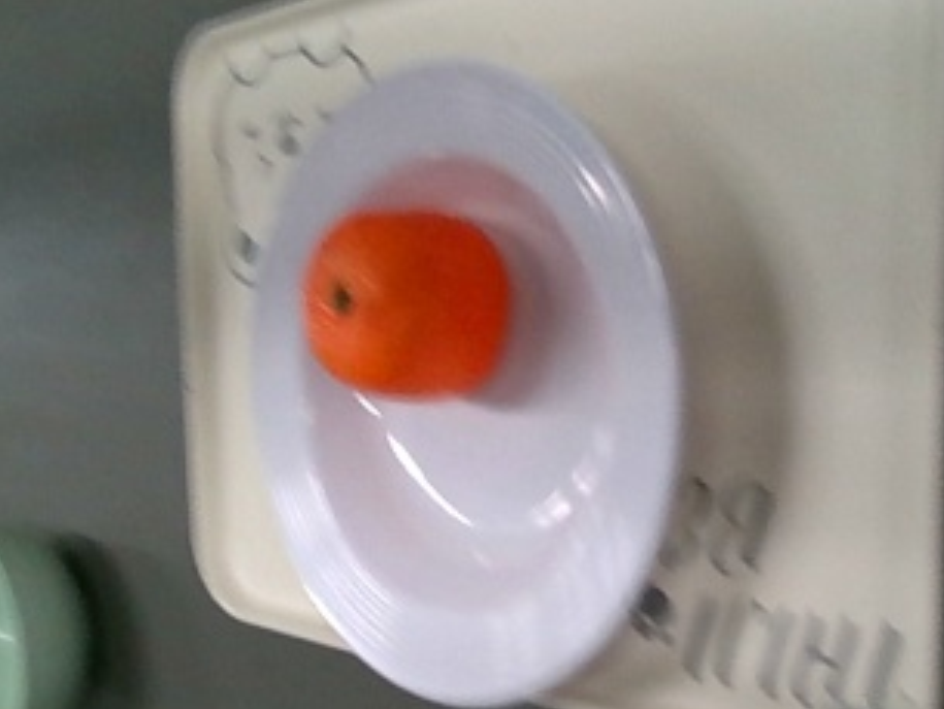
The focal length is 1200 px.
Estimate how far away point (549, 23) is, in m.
0.407
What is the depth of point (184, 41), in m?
0.565
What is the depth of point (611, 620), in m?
0.380
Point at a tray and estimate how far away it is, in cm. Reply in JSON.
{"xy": [834, 212], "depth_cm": 34.4}
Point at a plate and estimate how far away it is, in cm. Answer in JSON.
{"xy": [527, 583], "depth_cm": 43.5}
